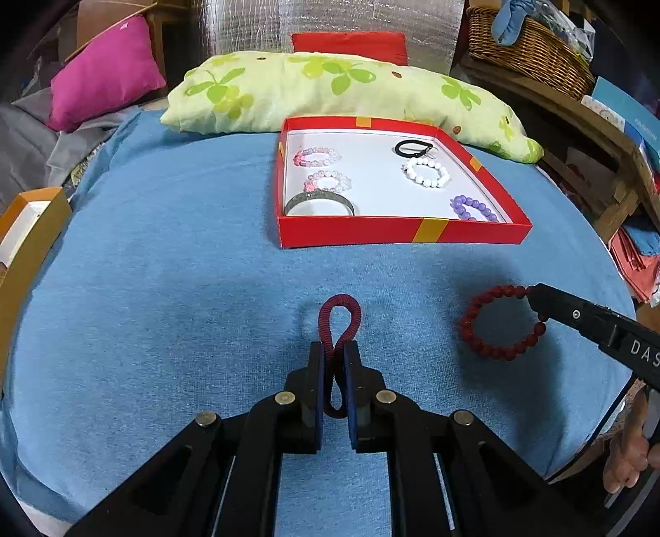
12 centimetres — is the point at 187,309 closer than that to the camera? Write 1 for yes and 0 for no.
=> 0
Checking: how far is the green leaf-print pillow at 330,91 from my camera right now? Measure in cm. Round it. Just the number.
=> 32
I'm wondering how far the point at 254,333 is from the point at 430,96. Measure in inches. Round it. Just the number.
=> 18
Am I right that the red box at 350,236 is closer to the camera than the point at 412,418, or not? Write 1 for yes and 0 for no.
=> 0
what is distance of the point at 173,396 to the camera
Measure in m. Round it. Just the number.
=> 0.13
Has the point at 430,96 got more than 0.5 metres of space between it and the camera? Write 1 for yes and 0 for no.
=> 0
